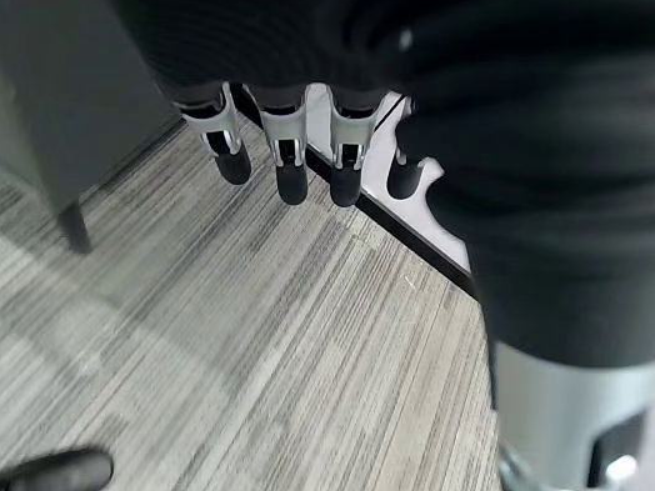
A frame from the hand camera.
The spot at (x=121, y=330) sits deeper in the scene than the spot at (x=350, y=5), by 48.4 centimeters.
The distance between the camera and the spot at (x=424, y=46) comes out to 6.1 centimeters.
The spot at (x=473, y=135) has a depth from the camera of 6.4 centimeters.
